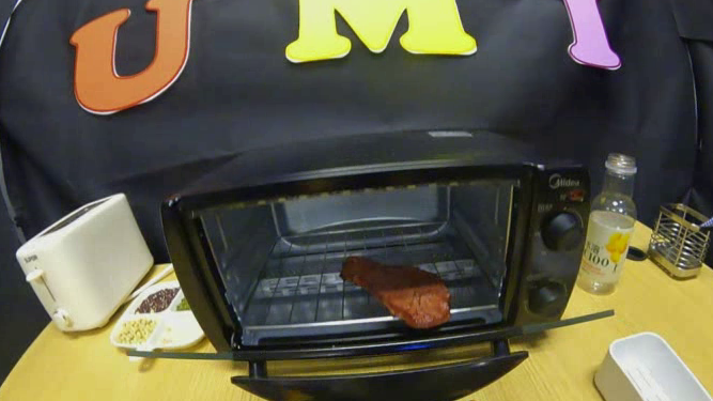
Q: Let me know whether pixel x=97, y=238 is farther from the camera than 27 cm.
A: Yep
Q: Where in the image do you see the black electric oven, and how far from the camera (in centimetres)?
A: x=557, y=240, 22 cm
Q: Which has more distance from the camera: pixel x=179, y=340 or pixel x=298, y=94?
A: Pixel x=298, y=94 lies farther out.
Q: Find a white rectangular tray. Give the pixel, then the depth in centimetres.
A: x=659, y=396, 15 cm
